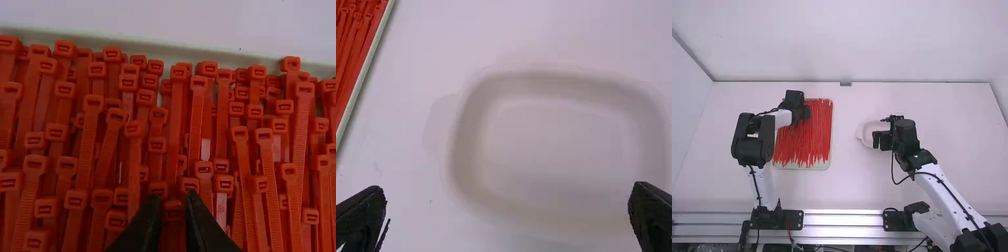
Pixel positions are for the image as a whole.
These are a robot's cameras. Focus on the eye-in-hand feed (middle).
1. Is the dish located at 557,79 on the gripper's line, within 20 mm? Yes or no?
No
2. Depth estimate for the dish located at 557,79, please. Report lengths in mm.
Close to 251 mm.
